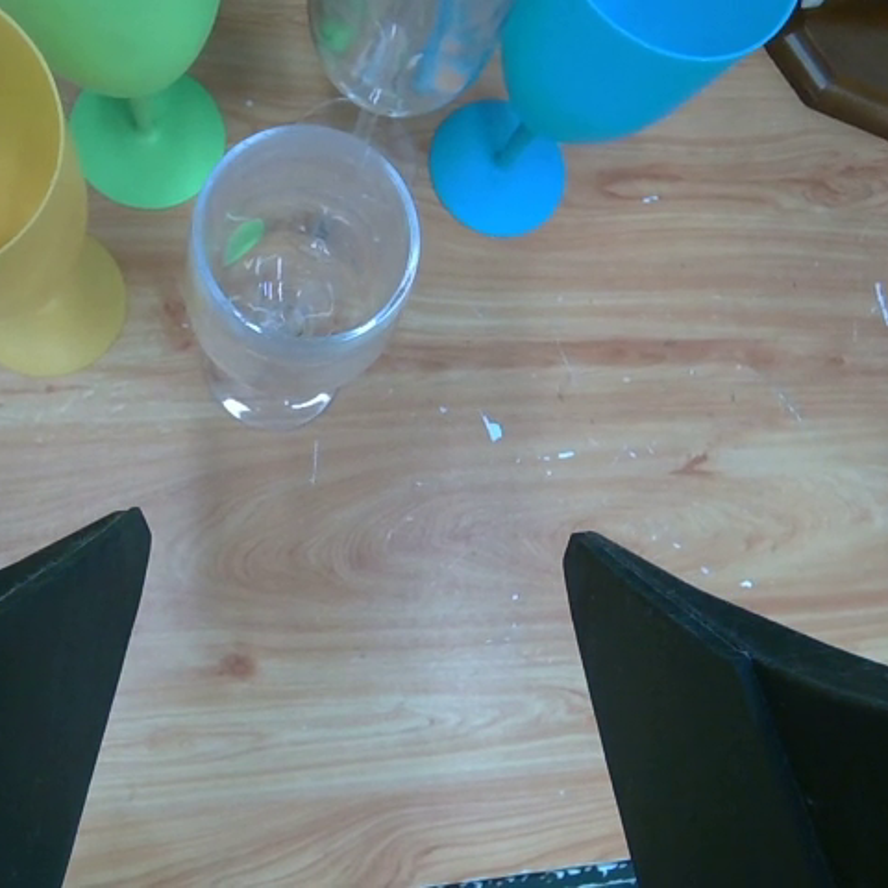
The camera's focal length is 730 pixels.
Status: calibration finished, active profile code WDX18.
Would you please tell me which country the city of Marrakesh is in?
Morocco
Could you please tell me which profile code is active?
The active profile code is WDX18.
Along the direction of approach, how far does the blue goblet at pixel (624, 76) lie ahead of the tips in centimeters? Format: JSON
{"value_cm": 16.5}
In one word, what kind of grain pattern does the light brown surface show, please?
Wood
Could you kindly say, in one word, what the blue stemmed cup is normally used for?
Drinking
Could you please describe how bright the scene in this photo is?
Fairly bright and evenly lit
